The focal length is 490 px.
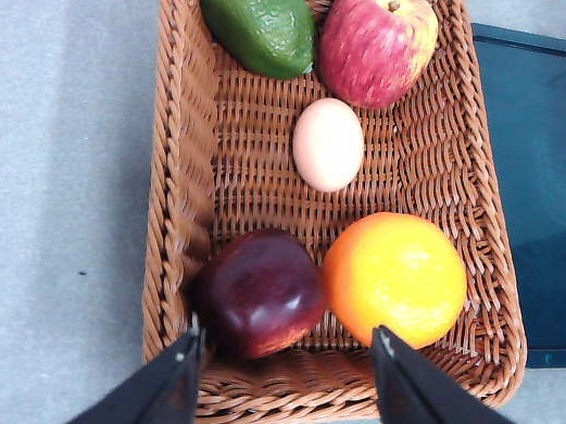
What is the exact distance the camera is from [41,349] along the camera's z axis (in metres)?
0.264

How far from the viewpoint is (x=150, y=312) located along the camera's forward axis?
0.728 feet

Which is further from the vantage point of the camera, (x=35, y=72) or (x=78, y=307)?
(x=35, y=72)

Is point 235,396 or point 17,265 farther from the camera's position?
point 17,265

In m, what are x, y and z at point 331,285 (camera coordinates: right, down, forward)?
(0.026, 0.039, 0.262)

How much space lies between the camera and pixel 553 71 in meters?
0.421

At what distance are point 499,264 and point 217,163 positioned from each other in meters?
0.176

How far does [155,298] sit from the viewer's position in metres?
0.224

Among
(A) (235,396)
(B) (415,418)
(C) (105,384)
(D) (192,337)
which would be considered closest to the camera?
(B) (415,418)

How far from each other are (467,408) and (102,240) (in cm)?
24.7

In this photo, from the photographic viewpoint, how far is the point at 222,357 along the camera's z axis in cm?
25.9

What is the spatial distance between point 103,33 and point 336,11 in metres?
0.154

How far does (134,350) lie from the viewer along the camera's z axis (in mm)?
274

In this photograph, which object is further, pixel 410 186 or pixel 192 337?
pixel 410 186

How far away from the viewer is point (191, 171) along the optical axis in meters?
0.267

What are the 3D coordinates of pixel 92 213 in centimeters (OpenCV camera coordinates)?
(-11.2, 0.1, 29.3)

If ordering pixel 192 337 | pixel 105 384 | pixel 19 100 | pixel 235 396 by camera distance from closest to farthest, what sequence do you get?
pixel 192 337 → pixel 235 396 → pixel 105 384 → pixel 19 100

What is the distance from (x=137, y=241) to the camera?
294 millimetres

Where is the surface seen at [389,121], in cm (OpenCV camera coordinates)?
(7.6, -6.5, 35.3)

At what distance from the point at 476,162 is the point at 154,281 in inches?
7.79

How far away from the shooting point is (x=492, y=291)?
274mm

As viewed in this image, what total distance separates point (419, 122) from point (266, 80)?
0.108 meters

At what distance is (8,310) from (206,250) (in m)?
0.108
